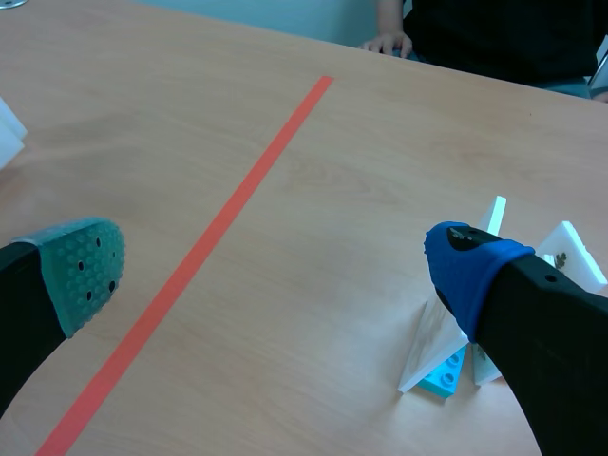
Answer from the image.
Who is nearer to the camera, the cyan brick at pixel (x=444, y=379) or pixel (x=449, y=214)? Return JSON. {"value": "cyan brick at pixel (x=444, y=379)"}
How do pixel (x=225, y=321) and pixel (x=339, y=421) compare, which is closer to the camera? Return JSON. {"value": "pixel (x=339, y=421)"}
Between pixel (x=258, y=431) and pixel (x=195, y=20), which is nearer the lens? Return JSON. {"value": "pixel (x=258, y=431)"}
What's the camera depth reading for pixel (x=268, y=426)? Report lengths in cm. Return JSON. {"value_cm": 28.8}
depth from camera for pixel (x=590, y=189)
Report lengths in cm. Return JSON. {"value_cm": 43.0}
